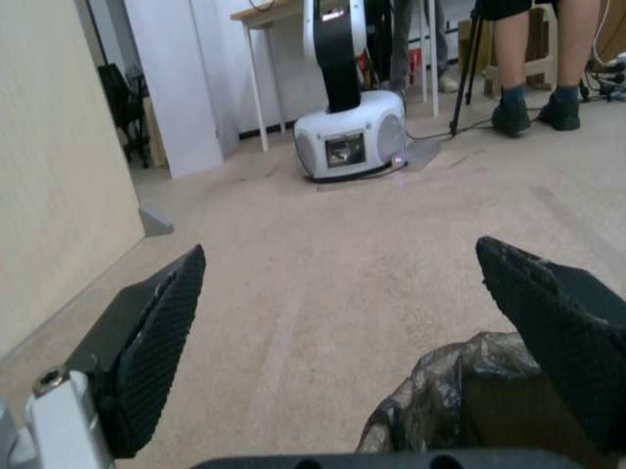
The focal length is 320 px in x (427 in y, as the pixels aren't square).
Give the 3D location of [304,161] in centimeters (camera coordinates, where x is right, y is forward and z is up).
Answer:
(-3.7, 139.0, 24.9)

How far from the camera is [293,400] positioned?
560mm

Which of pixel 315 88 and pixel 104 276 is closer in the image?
pixel 104 276

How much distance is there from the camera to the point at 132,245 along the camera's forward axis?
122.0cm

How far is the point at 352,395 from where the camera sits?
54.4 cm

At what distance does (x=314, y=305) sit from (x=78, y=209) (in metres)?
0.81

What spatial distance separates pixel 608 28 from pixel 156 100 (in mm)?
2557

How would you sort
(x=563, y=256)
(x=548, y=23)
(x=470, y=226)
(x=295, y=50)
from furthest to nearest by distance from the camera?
(x=295, y=50)
(x=548, y=23)
(x=470, y=226)
(x=563, y=256)

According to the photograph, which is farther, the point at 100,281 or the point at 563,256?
the point at 100,281

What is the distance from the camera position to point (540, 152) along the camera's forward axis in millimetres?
1183

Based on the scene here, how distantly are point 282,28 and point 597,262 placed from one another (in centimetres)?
208.7

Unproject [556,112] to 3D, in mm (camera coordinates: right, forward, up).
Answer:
(1015, 1333, 395)

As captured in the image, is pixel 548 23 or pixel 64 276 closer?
pixel 64 276

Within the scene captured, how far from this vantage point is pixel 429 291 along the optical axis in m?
0.71

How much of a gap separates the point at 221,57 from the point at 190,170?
62.5cm

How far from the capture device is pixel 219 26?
7.111 feet

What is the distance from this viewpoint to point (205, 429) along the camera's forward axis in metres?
0.55

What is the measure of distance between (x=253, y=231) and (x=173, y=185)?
0.97 m

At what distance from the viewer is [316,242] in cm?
99.2

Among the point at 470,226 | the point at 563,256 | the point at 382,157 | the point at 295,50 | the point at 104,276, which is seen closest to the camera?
the point at 563,256

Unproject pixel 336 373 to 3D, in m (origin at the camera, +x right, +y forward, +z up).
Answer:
(0.041, 0.588, -0.186)

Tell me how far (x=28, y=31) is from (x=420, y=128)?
63.75 inches

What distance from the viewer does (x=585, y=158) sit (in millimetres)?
1070
